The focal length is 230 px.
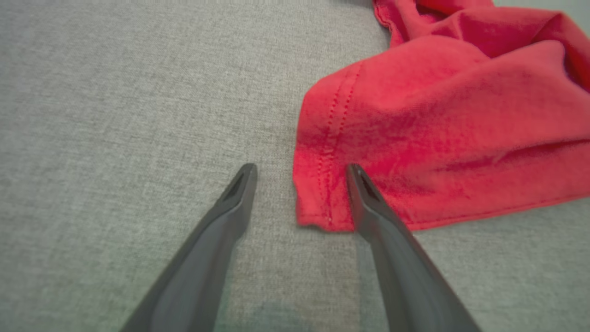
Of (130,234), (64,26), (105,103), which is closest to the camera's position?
(130,234)

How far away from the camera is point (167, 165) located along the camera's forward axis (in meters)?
0.090

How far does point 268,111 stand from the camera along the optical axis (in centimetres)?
11.2

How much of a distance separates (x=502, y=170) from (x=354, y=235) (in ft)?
0.233

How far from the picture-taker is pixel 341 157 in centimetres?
9.8

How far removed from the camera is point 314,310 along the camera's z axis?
77 mm

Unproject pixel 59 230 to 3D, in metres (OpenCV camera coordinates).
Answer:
(-0.084, 0.026, 0.073)

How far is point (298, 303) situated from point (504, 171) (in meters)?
0.102

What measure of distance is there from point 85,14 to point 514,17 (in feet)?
0.805

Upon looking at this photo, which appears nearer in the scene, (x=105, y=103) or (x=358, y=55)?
(x=105, y=103)

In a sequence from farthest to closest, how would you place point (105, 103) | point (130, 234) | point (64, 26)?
point (64, 26), point (105, 103), point (130, 234)

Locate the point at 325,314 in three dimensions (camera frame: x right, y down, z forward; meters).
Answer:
(0.010, 0.056, 0.077)

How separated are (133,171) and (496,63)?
14.5 centimetres

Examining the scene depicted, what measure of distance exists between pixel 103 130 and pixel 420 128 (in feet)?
0.436

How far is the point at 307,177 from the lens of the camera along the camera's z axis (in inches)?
3.75

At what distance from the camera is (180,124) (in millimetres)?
100

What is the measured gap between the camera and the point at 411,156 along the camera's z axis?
9.2 cm

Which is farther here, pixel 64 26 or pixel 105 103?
pixel 64 26

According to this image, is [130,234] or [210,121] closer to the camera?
[130,234]

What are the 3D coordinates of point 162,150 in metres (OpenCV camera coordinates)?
(-0.056, -0.003, 0.093)

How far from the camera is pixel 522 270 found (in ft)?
0.312

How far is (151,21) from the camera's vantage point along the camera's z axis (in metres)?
0.134

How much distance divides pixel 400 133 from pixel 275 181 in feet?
0.181
